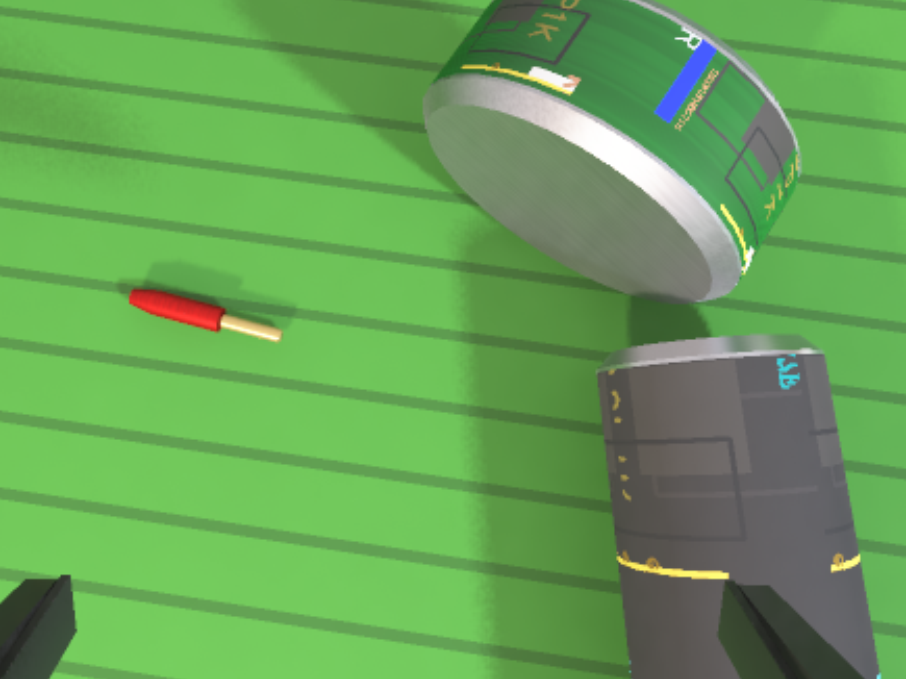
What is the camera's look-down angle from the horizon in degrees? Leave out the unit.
83
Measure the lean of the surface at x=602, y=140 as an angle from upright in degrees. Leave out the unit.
46
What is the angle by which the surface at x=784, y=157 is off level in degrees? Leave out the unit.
49
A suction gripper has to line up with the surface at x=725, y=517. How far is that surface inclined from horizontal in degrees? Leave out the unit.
21
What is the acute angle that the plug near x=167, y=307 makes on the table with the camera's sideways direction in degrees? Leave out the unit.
14
